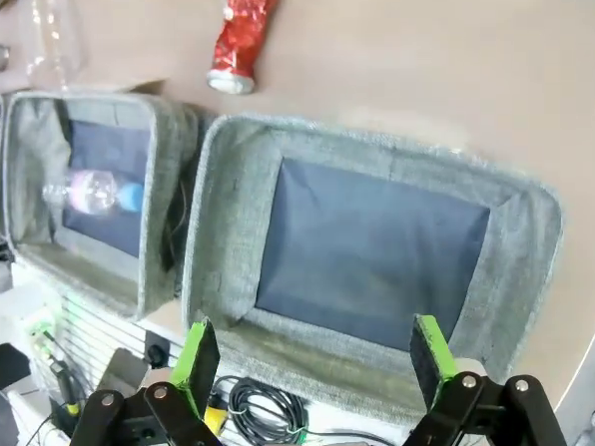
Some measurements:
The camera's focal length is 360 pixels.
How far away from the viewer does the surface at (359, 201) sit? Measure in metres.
0.326 metres
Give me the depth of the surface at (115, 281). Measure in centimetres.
40.1 centimetres
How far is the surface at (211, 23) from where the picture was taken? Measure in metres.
0.360 metres
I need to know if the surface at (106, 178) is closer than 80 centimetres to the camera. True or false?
True
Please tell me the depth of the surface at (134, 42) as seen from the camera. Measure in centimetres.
39.5 centimetres
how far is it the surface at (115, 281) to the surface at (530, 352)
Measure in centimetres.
47.9 centimetres
